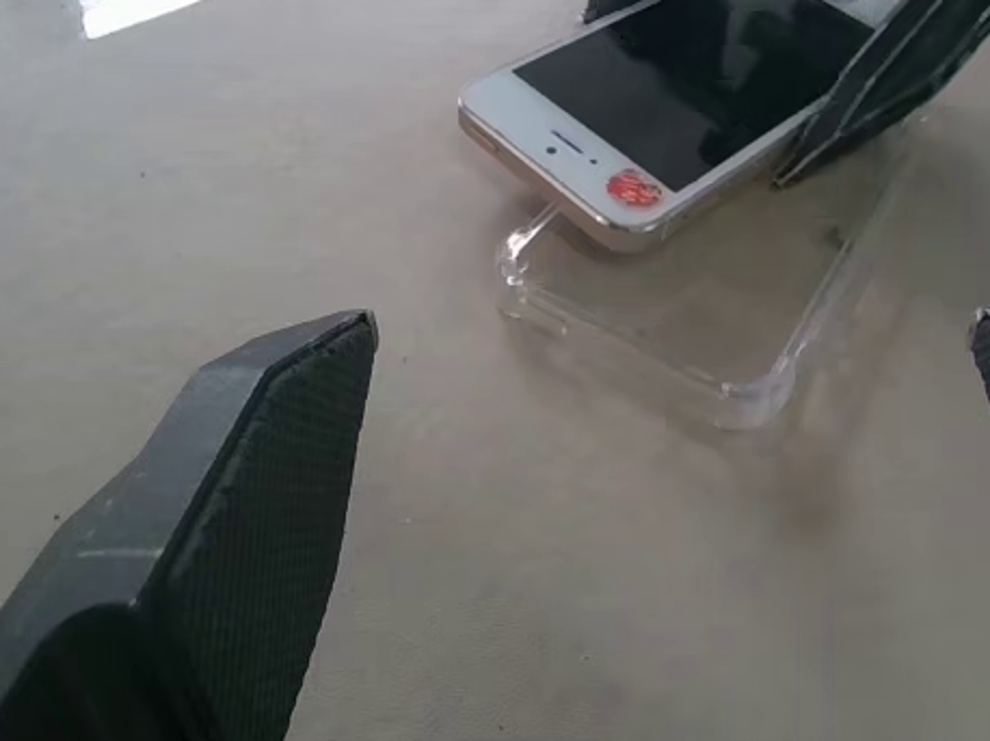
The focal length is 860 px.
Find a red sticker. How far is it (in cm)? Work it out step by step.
Position in the image: (627, 184)
Opposite edges: (609, 177), (658, 201)
Size in the image = sqrt((658 - 609)^2 + (201 - 177)^2) = 55 px
True size: about 1.1 cm
Depth = focal length * true size / size in the image = 860 * 1.1 / 55 = 17.2 cm
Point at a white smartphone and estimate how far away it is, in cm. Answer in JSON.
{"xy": [632, 119], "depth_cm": 18.1}
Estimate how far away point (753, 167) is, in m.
0.179
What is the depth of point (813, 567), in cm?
13.0
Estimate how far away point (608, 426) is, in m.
0.148
